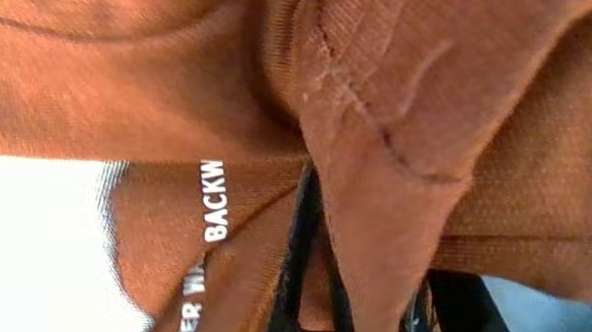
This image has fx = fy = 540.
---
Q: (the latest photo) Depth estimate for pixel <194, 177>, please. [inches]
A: 5.2
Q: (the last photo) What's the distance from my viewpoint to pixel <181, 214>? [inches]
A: 5.2
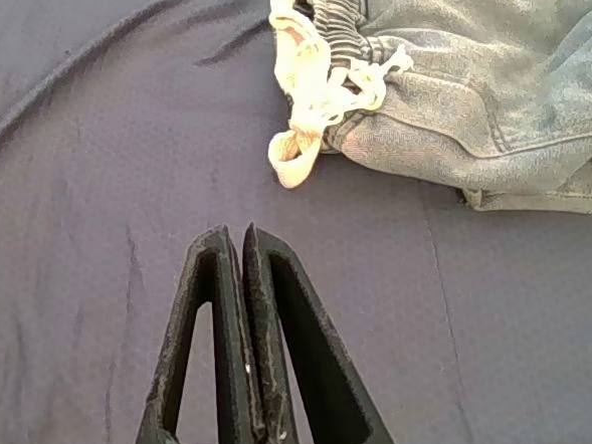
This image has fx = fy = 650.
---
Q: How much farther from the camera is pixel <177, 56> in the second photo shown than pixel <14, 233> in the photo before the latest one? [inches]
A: 14.3
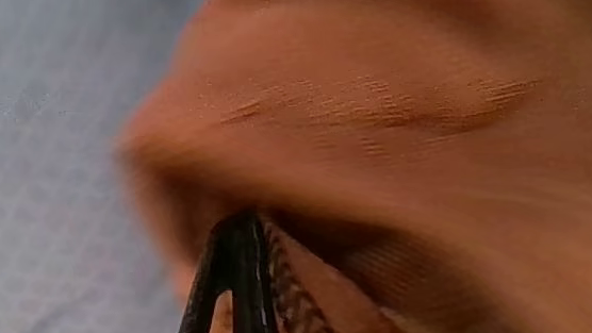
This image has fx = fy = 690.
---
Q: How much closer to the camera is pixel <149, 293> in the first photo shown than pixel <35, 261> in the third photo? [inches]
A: 2.3
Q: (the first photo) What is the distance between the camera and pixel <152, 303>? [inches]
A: 5.5
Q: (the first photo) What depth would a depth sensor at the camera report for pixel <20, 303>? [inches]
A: 5.5
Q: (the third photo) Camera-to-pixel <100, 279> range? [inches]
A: 7.8
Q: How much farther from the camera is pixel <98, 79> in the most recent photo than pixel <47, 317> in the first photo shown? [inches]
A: 2.0
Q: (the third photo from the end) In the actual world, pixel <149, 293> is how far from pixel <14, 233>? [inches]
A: 1.4
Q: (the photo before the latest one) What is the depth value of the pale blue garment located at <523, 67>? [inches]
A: 15.3
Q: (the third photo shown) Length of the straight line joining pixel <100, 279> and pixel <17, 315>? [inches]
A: 1.1
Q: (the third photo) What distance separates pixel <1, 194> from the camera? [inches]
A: 7.5
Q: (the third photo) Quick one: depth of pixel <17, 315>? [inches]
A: 7.7
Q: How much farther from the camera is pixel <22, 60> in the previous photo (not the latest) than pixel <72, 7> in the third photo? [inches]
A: 11.7
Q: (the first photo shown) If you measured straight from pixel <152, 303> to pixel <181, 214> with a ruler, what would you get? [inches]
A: 1.0
